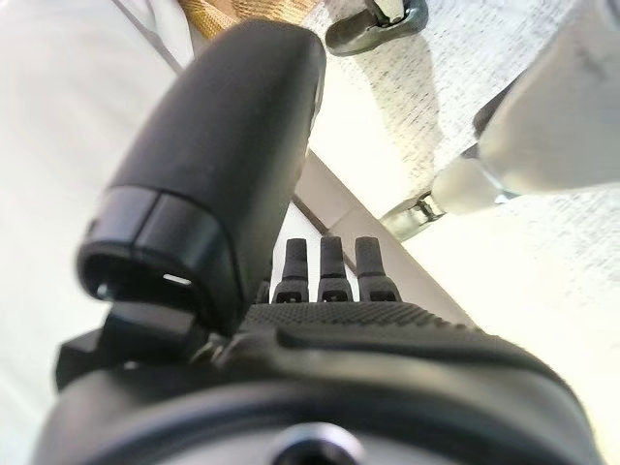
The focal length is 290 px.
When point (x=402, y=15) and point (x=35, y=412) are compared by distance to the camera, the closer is point (x=35, y=412).
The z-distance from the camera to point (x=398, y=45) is 593 mm.
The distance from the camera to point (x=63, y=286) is 342 mm.
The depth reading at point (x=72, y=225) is 352 mm.
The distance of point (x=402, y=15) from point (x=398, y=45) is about 80 mm.
